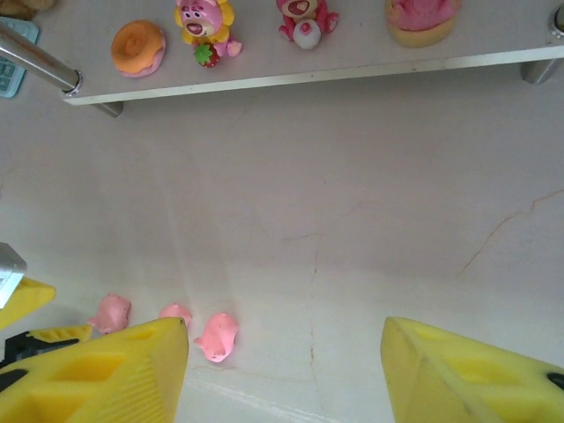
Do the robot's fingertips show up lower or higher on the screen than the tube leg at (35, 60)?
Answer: The robot's fingertips are lower in the image.
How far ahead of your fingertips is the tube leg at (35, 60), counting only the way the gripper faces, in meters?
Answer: Approximately 0.294 m.
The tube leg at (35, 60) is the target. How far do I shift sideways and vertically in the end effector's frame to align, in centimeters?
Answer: Move the gripper 24.3 cm to the left and 5.4 cm up.
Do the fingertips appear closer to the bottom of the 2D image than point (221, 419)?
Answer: No.
